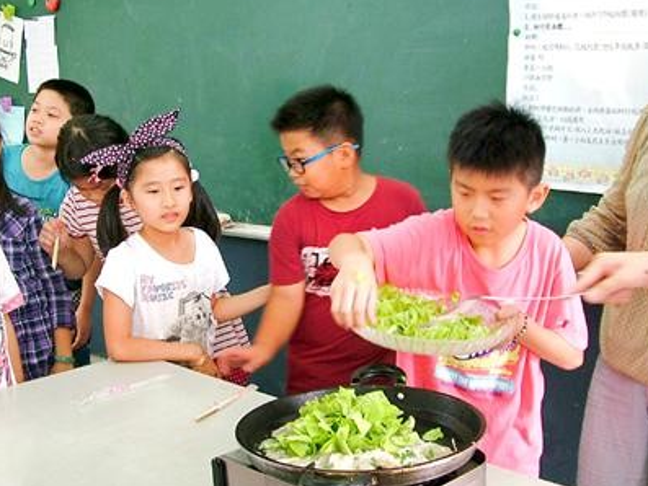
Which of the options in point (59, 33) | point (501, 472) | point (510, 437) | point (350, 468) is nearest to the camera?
point (350, 468)

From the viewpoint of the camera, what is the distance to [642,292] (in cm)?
119

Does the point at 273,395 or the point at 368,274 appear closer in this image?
the point at 368,274

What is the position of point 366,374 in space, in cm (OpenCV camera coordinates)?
(6, 17, 112)

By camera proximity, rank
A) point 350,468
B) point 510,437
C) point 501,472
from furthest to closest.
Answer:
point 510,437, point 501,472, point 350,468

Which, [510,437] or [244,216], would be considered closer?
[510,437]

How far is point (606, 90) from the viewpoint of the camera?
1.47 metres

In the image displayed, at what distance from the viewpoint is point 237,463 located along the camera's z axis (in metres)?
0.89

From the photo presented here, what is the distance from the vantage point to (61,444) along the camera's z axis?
113cm

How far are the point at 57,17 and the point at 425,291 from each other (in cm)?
79

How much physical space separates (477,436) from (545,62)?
0.84 metres

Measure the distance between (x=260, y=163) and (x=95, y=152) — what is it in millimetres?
272

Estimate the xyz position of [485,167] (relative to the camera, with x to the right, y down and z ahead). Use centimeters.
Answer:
(20, -10, 107)

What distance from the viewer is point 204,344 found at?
1.48 m

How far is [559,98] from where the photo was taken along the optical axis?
1522mm

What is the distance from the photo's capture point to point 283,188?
1.46m

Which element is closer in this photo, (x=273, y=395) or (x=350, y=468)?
(x=350, y=468)

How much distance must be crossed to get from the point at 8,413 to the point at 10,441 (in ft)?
0.35

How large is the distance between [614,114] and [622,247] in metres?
0.29

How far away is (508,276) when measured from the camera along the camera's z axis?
1148mm

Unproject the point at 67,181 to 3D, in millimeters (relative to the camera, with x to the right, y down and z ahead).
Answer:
(-436, -104, 1449)

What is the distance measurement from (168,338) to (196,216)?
219 millimetres

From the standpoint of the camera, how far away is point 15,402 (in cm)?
129
